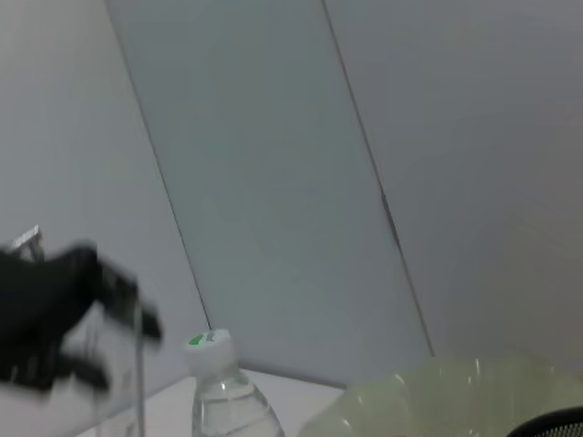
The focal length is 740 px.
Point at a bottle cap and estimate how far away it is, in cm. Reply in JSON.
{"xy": [208, 351], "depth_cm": 46.3}
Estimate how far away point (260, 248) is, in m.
0.851
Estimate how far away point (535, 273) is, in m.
0.560
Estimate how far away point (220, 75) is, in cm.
82.1
